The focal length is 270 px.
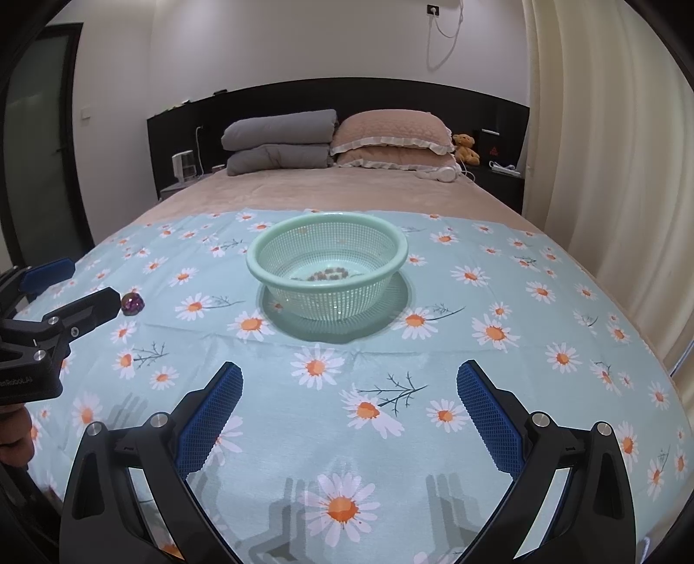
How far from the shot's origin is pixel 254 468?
6.75 inches

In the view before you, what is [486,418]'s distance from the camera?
71mm

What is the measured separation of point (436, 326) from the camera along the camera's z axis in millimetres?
308

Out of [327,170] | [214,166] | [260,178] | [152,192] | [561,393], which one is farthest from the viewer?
[152,192]

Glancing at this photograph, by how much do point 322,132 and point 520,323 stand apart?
1311mm

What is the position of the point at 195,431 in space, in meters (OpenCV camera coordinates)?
(-0.046, 0.044, 0.064)

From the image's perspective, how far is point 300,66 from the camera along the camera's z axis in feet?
4.35

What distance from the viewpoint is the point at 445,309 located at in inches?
13.15

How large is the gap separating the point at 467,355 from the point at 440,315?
0.229ft

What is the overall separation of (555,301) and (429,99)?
5.408 ft

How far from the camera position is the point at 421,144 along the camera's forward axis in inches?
47.38

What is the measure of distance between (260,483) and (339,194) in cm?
80.2

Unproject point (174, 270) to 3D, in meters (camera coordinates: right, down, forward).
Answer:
(-0.319, -0.033, 0.423)

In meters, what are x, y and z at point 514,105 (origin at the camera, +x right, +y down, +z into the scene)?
(1.205, -1.307, 1.274)

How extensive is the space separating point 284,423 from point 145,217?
3.287 ft

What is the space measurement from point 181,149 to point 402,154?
1.69 m

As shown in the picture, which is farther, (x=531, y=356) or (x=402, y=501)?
(x=531, y=356)

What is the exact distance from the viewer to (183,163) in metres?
1.45

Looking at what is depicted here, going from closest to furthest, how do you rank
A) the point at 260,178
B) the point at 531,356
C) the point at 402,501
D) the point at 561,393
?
the point at 402,501
the point at 561,393
the point at 531,356
the point at 260,178

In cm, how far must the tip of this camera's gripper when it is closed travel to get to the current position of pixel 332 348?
16.3

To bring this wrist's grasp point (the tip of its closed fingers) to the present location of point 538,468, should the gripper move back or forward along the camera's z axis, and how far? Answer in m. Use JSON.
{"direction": "back", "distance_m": 0.089}

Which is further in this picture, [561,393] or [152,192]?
[152,192]

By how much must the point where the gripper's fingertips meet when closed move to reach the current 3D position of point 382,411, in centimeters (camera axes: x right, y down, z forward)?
(3.2, 7.6, 9.6)

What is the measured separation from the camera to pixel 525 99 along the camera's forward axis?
124.6cm

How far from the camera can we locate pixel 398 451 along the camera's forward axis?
7.43 inches

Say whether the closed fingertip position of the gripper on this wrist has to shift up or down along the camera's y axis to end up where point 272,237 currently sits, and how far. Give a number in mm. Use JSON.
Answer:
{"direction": "up", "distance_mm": 112}

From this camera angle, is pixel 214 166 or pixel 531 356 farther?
pixel 214 166
